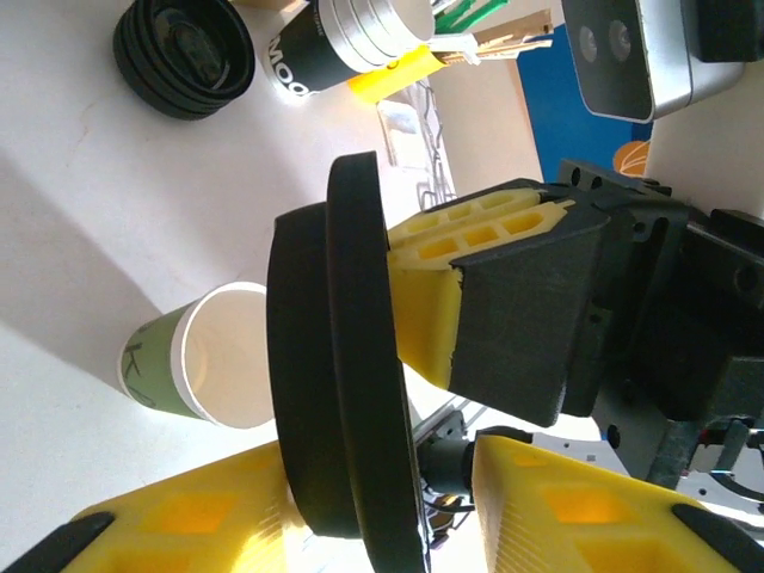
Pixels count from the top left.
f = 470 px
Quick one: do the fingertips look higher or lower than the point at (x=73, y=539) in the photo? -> Higher.
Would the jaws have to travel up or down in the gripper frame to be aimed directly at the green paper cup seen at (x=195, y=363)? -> Down.
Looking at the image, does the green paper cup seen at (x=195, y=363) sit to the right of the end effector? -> No.
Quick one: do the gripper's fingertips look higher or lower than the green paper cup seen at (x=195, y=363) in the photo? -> Lower.
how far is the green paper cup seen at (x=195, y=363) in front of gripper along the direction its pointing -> About 22.6 cm.
